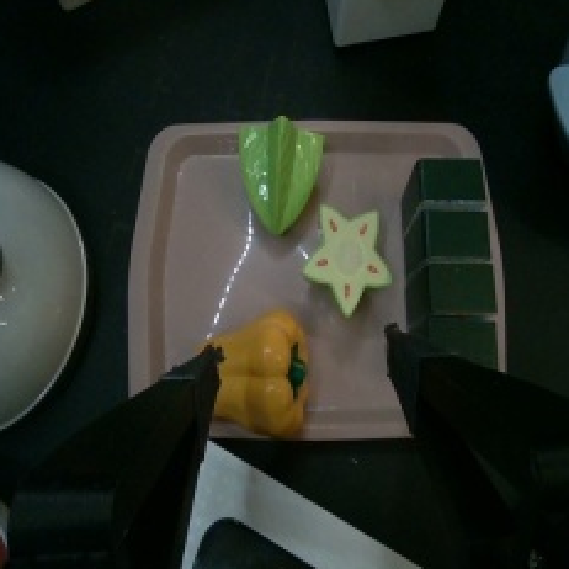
Question: Please identify which of the surface at <87, 503> and the surface at <205, 496> is nearest the camera. Reply in plain English.
Answer: Between the surface at <87, 503> and the surface at <205, 496>, the one closer to the camera is the surface at <87, 503>.

Question: the camera and the surface at <82, 415> more than 41cm apart? True or false?
Answer: False.

Question: the surface at <94, 528> further than 10cm from cam
True or false?
Answer: False.

Question: Please give distance of the surface at <82, 415> from the surface at <94, 528>. I need it in centimetres. Reply in plain English.
Answer: Taking depth into account, the surface at <82, 415> and the surface at <94, 528> are 18.3cm apart.

